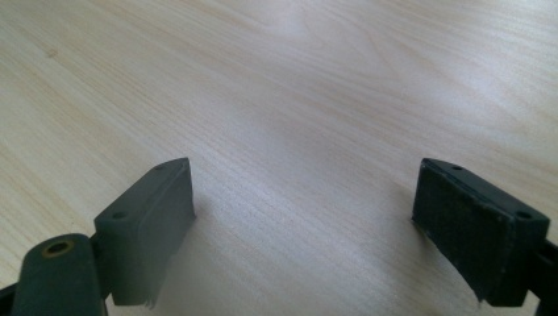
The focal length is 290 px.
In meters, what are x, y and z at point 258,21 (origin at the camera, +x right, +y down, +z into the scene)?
(-0.011, -0.074, 0.156)

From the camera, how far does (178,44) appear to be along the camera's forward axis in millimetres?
147

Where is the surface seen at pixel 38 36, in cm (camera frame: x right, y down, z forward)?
(-12.8, -6.5, 15.1)

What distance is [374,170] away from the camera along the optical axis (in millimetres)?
113

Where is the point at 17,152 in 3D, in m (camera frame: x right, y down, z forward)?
(-0.108, -0.002, 0.118)

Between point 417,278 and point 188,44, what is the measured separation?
145mm

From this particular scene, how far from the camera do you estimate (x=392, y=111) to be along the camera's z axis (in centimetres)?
12.6

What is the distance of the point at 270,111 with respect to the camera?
4.99 inches

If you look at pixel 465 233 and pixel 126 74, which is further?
pixel 126 74

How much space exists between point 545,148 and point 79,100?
203 mm

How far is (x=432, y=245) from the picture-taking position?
99mm

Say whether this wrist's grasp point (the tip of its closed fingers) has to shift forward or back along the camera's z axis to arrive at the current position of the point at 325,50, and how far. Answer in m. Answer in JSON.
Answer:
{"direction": "forward", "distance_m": 0.032}

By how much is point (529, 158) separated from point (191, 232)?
0.445 ft

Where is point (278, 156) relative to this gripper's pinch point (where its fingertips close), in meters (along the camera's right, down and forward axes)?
(-0.009, -0.007, 0.004)

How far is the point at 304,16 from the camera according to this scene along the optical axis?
0.157m

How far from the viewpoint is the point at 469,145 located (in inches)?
4.64

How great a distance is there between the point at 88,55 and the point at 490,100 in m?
0.195

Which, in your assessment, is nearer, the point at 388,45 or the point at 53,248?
the point at 53,248

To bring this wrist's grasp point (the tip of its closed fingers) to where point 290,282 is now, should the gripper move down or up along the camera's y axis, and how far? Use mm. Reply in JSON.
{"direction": "down", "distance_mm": 34}

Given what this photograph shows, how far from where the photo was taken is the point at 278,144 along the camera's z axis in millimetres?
119

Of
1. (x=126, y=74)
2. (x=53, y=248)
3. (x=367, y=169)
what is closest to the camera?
(x=53, y=248)

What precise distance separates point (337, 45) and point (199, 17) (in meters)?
0.077

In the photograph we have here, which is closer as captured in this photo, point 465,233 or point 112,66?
point 465,233

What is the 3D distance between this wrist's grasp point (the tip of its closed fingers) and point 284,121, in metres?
0.026

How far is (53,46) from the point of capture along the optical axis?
147 millimetres

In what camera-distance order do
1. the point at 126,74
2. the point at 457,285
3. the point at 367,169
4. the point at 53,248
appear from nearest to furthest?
the point at 53,248, the point at 457,285, the point at 367,169, the point at 126,74

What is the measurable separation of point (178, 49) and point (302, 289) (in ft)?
0.413
